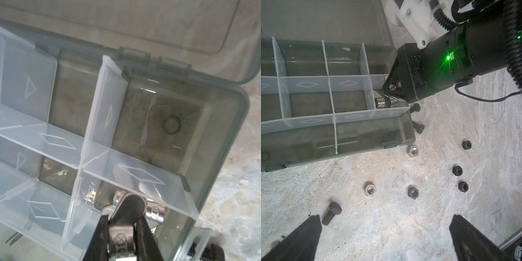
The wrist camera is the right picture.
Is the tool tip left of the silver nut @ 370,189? no
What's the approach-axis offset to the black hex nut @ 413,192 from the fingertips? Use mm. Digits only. 176
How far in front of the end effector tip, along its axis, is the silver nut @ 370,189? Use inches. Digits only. 6.4
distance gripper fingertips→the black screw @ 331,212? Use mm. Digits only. 202
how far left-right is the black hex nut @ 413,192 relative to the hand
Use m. right by 0.062
